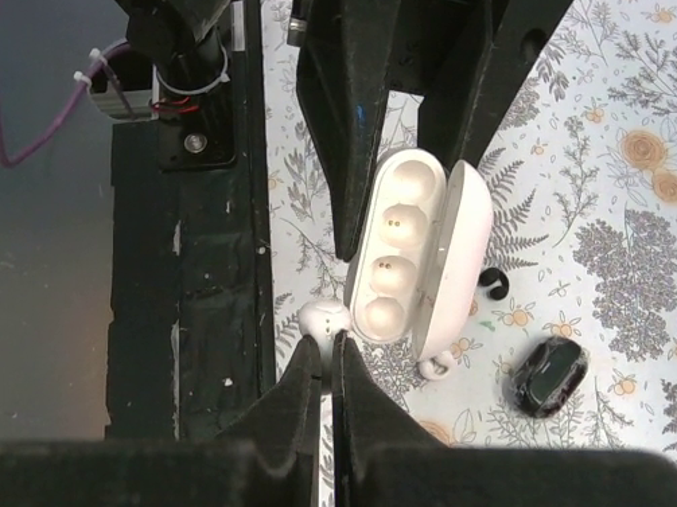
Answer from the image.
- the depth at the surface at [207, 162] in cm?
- roughly 46.8 centimeters
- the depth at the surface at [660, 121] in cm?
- roughly 48.6 centimeters
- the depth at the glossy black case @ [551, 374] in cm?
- roughly 38.0 centimeters
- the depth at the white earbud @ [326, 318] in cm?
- roughly 14.6 centimeters
